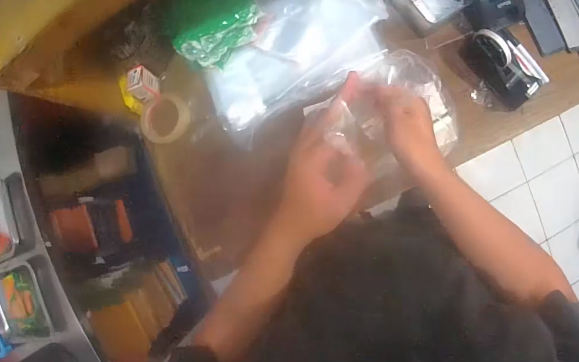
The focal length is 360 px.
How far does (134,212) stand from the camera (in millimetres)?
1561

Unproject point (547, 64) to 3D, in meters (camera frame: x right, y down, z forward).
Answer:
(0.541, -0.256, 0.597)

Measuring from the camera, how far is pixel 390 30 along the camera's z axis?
2.112 feet

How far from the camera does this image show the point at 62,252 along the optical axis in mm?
1229

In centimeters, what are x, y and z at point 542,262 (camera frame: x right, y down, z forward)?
(28.7, 9.8, 33.2)

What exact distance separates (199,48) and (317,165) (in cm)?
37.8

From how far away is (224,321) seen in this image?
1.277 feet

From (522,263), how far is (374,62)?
1.440 ft

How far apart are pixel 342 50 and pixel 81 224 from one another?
1.251 m

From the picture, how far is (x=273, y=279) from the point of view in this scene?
0.380 m

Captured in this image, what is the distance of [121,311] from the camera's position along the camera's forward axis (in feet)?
3.493

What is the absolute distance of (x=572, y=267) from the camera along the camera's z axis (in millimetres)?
1408

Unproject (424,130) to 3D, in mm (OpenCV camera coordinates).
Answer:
(157, -60, 401)

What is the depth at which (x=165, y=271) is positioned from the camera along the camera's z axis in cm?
140.7

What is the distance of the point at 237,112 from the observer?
66.6 cm
